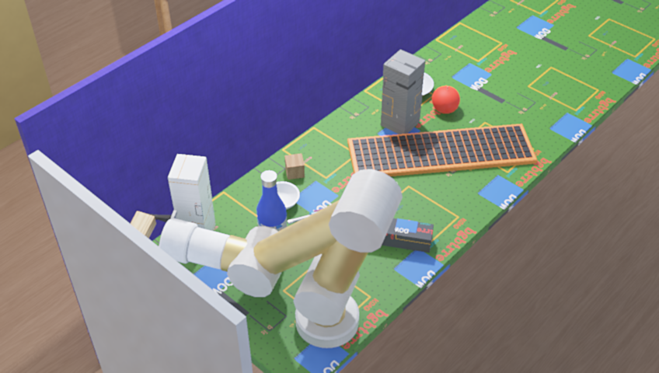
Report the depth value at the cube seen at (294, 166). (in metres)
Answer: 2.00 meters
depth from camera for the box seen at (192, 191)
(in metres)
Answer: 1.76 meters
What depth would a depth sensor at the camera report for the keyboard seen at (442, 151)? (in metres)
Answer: 2.07 meters
